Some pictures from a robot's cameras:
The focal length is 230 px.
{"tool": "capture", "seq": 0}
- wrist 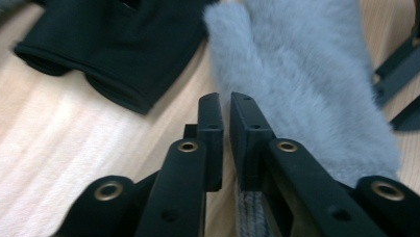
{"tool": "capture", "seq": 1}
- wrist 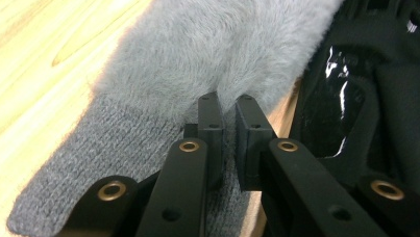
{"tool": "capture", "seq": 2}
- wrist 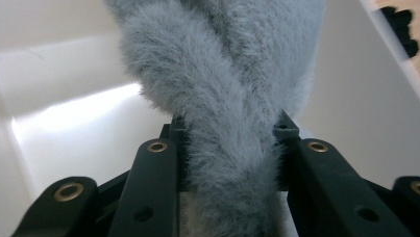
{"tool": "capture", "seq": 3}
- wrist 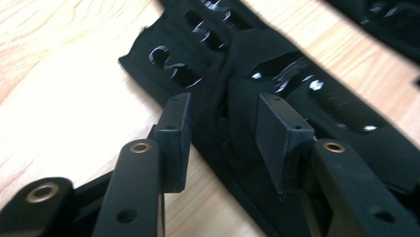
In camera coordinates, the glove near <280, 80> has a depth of 145 millimetres.
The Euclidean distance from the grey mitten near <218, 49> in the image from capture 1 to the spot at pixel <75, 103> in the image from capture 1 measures 86 millimetres.
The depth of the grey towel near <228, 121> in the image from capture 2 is 79 millimetres.
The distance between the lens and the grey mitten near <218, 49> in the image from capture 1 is 120 millimetres.
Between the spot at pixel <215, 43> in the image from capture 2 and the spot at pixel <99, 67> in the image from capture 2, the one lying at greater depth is the spot at pixel <99, 67> in the image from capture 2.
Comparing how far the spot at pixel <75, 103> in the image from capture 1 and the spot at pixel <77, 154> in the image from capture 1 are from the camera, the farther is the spot at pixel <75, 103> in the image from capture 1.
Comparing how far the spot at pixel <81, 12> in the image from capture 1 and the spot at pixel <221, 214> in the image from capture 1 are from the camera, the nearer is the spot at pixel <221, 214> in the image from capture 1.
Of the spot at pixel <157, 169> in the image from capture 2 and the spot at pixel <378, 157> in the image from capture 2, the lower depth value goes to the spot at pixel <157, 169> in the image from capture 2.
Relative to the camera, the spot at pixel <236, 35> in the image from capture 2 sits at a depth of 83 millimetres.
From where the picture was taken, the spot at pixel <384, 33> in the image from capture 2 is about 387 millimetres away.
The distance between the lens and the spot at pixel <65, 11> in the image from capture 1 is 145 millimetres.
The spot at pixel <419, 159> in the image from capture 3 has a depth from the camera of 127 millimetres.
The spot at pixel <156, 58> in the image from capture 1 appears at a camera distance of 119 millimetres.
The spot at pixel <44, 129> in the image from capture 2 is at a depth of 176 millimetres.
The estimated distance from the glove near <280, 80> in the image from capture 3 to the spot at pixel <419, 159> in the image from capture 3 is 89 millimetres.
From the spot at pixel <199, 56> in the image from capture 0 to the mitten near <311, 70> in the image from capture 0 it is 69 millimetres.
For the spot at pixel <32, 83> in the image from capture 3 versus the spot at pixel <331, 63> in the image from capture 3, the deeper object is the spot at pixel <331, 63> in the image from capture 3.
